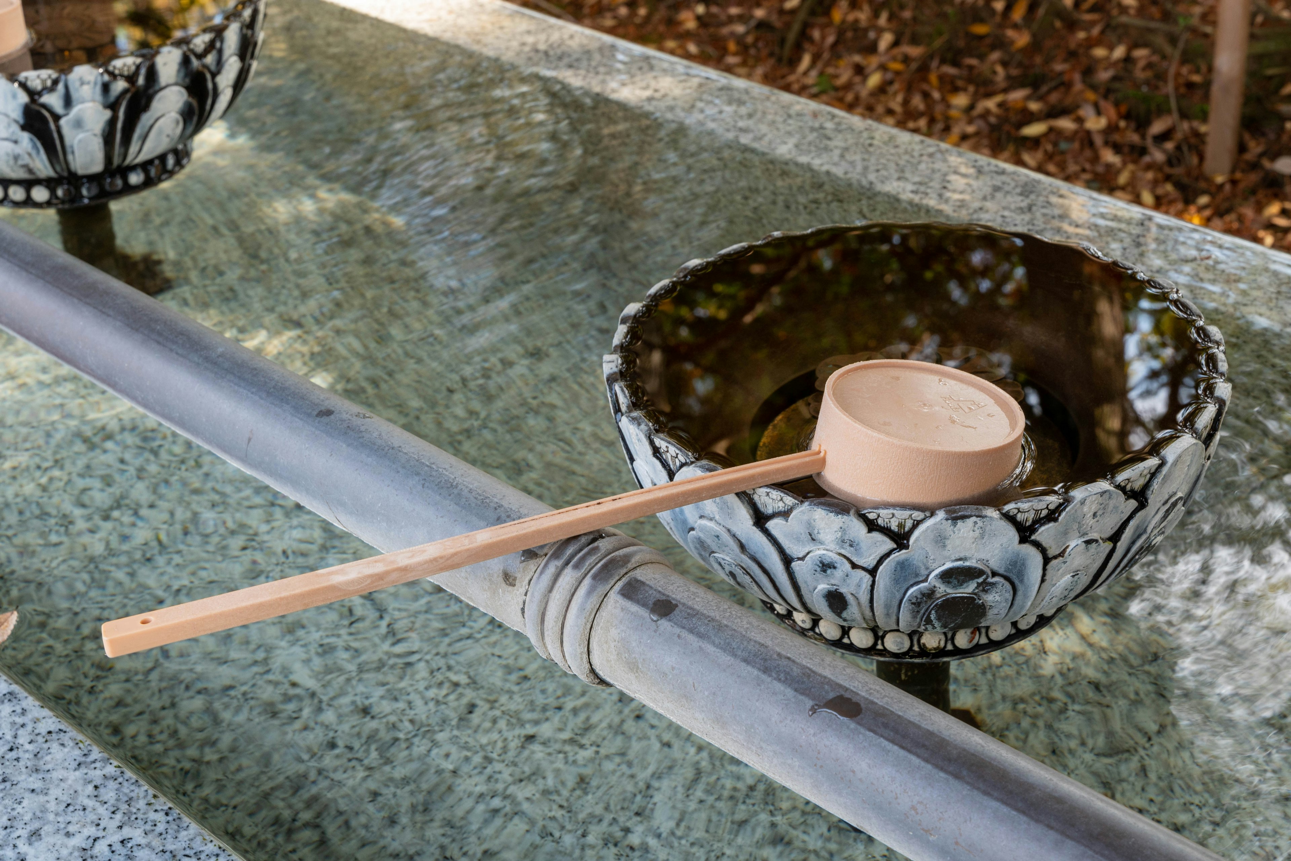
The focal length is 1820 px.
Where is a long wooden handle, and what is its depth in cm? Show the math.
Location: (434, 558)
Edge pixels: (104, 641), (821, 454)
Apparent span = √((821 - 104)² + (641 - 454)²) = 741 px
Physical span ≈ 28.6 cm
Depth = focal length · physical span / apparent span = 1820 · 28.6 / 741 = 70.2 cm
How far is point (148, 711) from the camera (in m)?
1.014
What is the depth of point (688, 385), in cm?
88.8
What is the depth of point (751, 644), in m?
0.724
